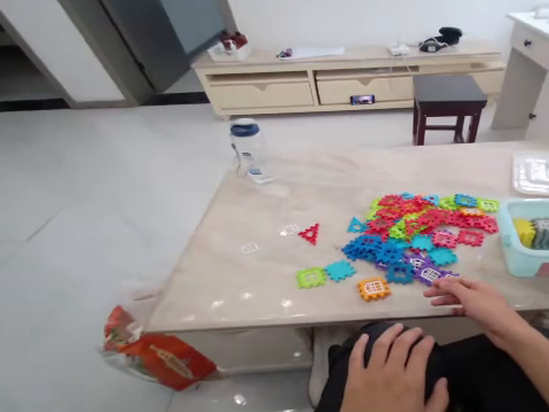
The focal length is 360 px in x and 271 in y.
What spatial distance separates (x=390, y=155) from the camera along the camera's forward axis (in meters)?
1.05

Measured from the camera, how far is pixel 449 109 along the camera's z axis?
1328mm

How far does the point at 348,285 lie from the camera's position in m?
0.68

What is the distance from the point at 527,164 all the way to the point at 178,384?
1184mm

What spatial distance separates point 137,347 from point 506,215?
0.86 metres

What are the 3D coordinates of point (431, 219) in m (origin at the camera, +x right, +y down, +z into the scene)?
(0.342, 0.039, 0.746)

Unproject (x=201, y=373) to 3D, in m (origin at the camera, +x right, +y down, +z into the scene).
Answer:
(-0.170, 0.563, 1.024)

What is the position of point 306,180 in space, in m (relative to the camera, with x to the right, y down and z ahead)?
(0.088, -0.091, 1.000)

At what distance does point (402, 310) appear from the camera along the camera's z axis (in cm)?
60.5

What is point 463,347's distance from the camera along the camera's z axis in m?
0.48

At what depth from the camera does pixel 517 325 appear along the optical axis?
37.5 centimetres

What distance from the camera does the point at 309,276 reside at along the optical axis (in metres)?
0.71

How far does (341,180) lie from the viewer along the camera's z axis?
38.46 inches

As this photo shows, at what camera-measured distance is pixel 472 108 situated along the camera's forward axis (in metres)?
1.29
